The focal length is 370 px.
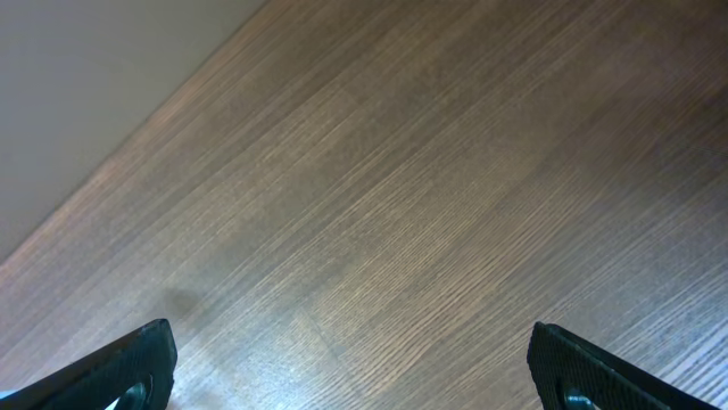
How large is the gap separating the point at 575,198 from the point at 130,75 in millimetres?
436

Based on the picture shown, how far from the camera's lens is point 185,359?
0.355 metres

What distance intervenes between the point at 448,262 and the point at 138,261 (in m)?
0.320

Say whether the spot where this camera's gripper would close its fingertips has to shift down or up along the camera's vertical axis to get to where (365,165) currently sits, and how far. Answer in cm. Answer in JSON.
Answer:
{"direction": "up", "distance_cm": 7.1}

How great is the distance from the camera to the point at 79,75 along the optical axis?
0.339 metres

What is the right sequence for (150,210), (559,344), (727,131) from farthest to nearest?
(150,210) > (727,131) > (559,344)

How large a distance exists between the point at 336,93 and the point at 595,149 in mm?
242

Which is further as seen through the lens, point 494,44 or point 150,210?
point 150,210

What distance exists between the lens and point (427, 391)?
30.1cm

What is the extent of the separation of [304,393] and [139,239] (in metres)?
0.238

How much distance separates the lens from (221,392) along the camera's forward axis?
13.40 inches

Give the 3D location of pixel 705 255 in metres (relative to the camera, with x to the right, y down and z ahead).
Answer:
(0.261, 0.039, 0.276)

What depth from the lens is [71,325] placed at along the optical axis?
1.287 feet

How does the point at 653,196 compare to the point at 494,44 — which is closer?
the point at 653,196

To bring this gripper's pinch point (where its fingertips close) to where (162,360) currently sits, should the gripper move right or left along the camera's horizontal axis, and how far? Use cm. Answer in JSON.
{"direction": "left", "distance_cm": 4.7}

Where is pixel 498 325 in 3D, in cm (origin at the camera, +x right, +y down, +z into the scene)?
(11.2, 9.9, 29.9)

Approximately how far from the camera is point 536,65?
1.097 feet

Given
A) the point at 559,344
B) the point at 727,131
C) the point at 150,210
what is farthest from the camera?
the point at 150,210

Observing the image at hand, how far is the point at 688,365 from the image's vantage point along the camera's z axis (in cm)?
26.5

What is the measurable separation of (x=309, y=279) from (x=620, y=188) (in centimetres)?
27.5

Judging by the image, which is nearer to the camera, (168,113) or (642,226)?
(642,226)

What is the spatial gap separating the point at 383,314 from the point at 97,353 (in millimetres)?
269

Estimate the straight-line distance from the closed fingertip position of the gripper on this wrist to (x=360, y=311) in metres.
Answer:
0.239

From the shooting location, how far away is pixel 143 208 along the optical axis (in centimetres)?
40.0

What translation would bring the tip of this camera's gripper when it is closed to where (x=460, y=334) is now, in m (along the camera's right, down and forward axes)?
(0.082, 0.073, 0.209)

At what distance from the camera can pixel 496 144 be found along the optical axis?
328mm

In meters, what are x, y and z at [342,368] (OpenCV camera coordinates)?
(-0.015, 0.143, 0.320)
